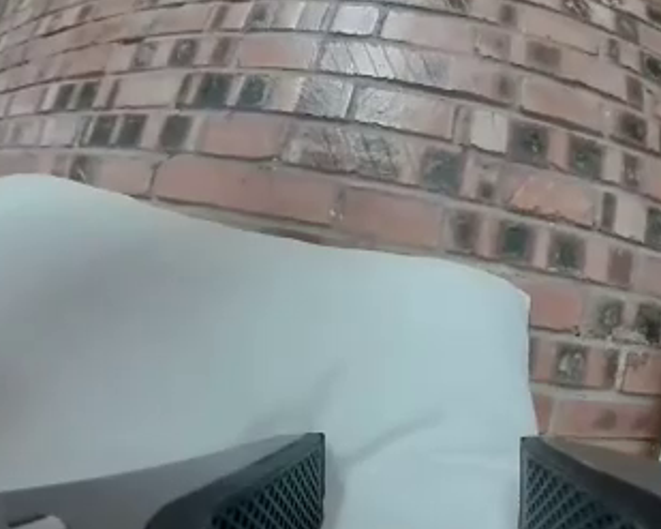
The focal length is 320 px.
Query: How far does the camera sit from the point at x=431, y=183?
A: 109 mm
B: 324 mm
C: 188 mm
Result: B
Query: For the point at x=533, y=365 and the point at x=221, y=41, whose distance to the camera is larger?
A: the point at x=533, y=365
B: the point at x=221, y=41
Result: B
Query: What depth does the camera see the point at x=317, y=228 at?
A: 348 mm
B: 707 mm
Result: A
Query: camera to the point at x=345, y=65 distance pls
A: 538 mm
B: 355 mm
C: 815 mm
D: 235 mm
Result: B
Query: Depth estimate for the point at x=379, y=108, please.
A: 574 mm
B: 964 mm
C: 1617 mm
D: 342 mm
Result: D
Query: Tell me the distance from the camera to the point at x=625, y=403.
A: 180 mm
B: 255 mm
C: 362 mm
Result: B
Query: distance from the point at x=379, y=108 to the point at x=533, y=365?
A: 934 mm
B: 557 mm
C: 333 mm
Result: C
